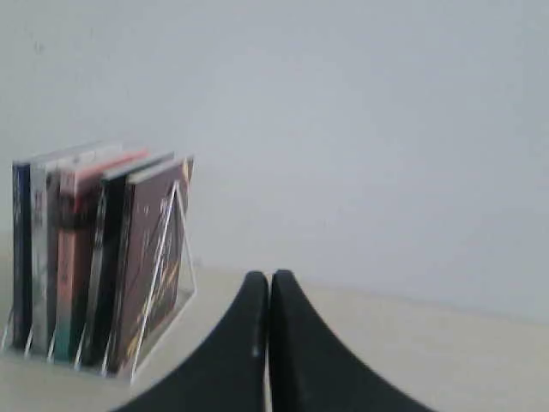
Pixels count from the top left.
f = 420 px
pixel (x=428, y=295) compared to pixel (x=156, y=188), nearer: pixel (x=156, y=188)
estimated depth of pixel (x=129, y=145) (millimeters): 703
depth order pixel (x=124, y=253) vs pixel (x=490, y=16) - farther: pixel (x=490, y=16)
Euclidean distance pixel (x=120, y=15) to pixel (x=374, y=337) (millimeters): 600
